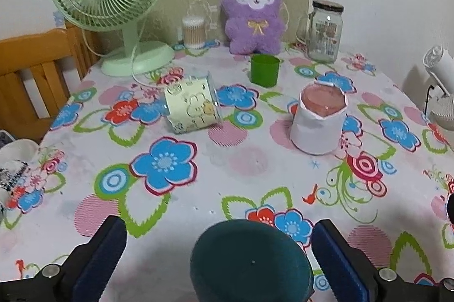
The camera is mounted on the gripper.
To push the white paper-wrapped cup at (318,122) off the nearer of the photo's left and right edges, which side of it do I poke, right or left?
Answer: left
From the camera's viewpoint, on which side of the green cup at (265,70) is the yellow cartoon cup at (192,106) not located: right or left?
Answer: right
